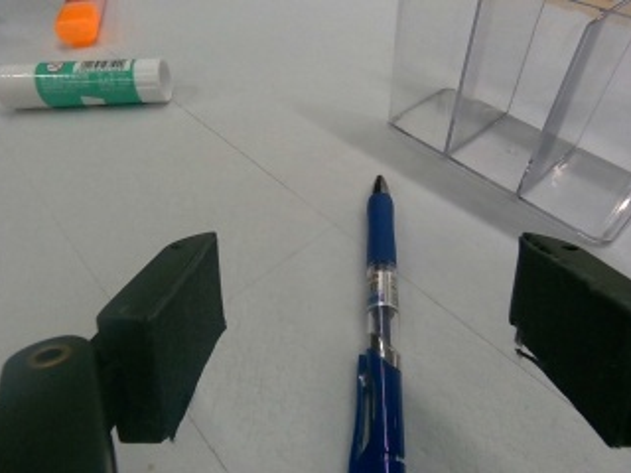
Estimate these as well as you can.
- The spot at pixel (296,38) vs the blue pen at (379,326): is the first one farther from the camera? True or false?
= True.
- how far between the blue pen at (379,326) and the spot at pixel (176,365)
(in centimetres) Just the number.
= 9.2
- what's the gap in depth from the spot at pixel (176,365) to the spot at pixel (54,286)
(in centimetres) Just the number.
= 10.3
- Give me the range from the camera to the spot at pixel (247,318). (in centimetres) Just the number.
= 16.5
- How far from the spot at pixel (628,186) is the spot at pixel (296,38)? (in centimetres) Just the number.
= 23.7
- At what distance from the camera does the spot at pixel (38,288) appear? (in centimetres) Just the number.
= 17.8
